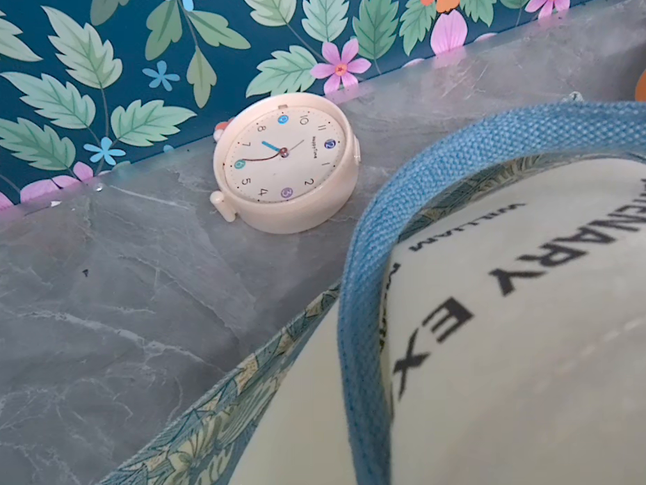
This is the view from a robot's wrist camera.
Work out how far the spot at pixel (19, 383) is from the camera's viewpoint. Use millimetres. 424
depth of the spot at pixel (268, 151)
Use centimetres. 44
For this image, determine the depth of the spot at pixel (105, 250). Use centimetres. 48
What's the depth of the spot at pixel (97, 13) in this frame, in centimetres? 43
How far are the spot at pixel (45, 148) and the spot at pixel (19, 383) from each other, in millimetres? 213
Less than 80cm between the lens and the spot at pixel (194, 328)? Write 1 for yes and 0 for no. 1
